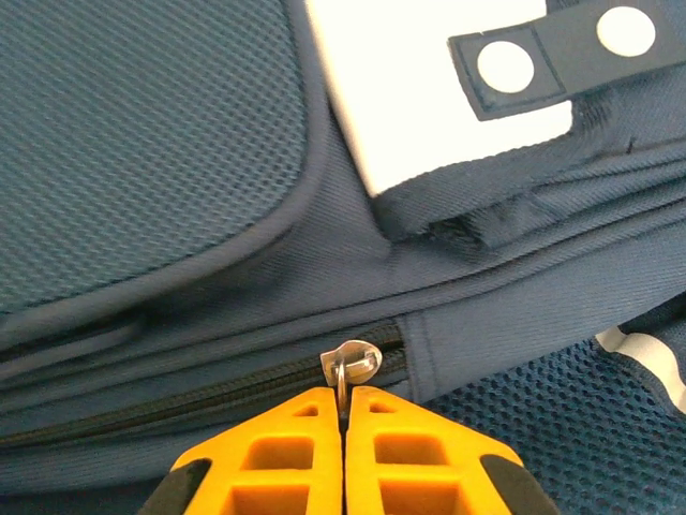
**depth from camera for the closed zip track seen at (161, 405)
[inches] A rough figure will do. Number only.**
4

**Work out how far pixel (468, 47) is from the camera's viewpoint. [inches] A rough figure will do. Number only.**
4

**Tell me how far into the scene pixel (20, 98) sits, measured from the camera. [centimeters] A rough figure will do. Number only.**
8

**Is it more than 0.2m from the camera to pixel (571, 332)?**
No.

